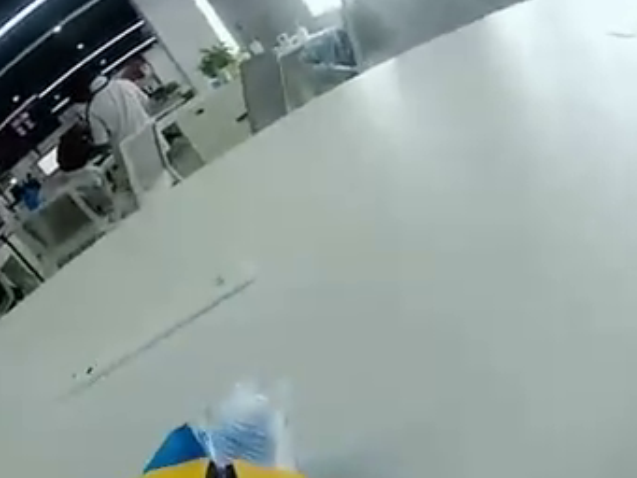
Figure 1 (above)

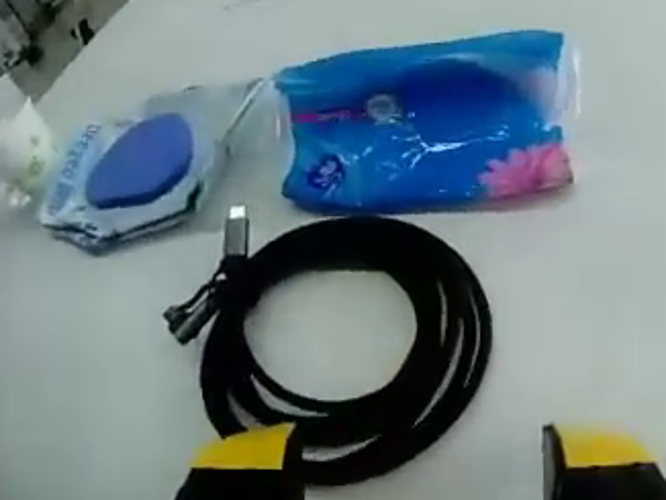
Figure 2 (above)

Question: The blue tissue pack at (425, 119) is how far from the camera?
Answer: 0.18 meters

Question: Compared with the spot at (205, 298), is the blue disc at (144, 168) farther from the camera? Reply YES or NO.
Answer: YES

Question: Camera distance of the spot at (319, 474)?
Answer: 0.14 meters

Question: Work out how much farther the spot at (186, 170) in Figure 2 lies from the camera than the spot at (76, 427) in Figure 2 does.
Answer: 0.05 meters

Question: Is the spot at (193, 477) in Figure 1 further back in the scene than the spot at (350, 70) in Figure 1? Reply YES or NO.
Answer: NO

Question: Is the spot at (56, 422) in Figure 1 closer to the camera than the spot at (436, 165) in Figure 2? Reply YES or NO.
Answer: NO

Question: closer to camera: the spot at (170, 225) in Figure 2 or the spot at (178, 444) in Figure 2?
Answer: the spot at (178, 444) in Figure 2

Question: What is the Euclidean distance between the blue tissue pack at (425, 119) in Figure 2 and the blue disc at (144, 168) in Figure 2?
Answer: 0.19 meters

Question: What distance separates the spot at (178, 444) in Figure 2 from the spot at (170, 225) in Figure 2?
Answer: 0.12 meters

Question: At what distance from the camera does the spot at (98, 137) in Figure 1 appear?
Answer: 2.16 meters

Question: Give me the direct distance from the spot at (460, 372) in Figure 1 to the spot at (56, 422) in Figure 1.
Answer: 0.43 meters

